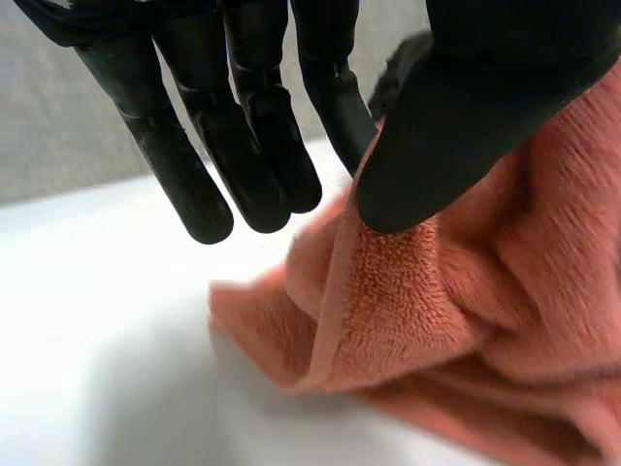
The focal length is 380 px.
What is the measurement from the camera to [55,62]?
514 mm

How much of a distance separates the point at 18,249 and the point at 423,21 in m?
0.859

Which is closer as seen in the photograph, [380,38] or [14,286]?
[14,286]

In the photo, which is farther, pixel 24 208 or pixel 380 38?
pixel 380 38

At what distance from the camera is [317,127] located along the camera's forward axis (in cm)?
76.8

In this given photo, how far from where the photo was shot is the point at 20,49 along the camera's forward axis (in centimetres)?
49.1

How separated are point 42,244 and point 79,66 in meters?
0.296

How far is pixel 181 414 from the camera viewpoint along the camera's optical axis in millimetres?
230

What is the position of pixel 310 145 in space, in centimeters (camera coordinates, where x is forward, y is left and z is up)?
(73.9, 0.3, 17.7)

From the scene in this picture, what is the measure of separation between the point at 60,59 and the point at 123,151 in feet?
0.467

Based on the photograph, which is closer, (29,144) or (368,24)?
(29,144)

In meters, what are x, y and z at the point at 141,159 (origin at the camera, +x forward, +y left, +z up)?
(0.608, 0.273, 0.123)

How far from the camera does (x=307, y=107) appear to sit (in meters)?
0.741

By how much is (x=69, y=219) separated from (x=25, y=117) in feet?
0.654

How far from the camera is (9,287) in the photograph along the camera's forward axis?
0.313m

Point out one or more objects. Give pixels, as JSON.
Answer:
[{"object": "towel", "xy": [467, 319]}]

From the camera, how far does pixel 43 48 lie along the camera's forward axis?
0.502 meters

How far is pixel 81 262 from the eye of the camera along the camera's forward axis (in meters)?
0.347
